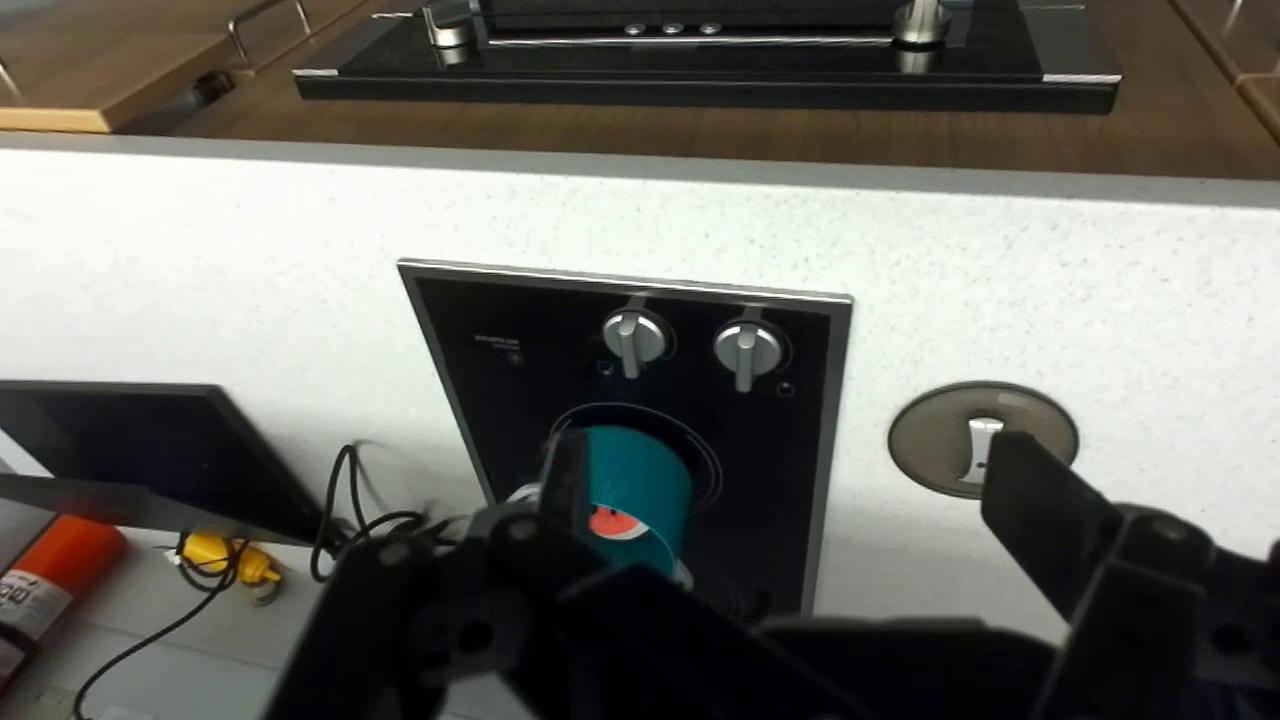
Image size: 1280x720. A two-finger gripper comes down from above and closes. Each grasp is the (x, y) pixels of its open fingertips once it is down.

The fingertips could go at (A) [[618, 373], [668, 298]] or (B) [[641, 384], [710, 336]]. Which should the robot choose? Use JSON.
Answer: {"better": "A", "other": "misses"}

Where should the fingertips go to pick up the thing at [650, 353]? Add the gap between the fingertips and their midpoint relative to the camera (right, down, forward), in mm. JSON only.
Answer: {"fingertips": [[606, 358], [674, 307]], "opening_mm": 73, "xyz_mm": [-3, -18, 482]}

